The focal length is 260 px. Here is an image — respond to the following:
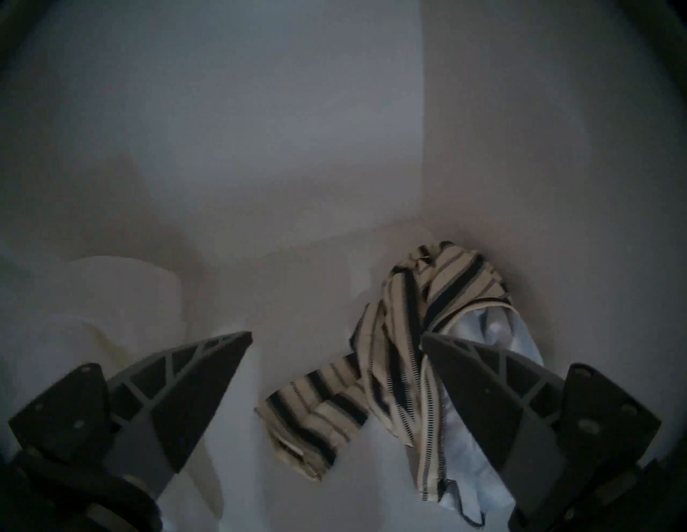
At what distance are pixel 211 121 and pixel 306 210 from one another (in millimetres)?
214

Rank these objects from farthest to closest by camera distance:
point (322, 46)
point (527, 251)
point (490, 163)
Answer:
point (322, 46), point (490, 163), point (527, 251)

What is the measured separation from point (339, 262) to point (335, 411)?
267mm

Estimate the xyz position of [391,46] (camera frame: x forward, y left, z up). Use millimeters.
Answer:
(334, -74, 310)

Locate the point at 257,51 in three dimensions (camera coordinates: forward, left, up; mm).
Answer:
(313, 111, 286)

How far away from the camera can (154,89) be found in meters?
0.312

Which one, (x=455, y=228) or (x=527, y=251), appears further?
(x=455, y=228)

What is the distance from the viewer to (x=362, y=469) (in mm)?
249

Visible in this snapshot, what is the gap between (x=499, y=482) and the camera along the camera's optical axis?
17.1 cm

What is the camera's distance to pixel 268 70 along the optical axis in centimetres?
33.1

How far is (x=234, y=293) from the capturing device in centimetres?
47.6

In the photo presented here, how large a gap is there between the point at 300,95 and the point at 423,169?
0.253 m

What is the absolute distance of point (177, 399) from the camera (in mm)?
65

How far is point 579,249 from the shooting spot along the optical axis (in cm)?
19.5

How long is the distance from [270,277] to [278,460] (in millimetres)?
302

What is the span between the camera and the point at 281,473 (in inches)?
10.06

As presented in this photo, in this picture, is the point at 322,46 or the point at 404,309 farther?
the point at 322,46

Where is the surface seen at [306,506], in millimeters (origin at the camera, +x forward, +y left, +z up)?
(228, 34, -249)

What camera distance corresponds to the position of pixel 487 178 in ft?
0.991

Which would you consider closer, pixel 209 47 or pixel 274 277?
pixel 209 47

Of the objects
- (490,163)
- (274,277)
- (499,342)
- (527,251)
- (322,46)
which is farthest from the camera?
(274,277)

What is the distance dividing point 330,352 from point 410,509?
203 mm
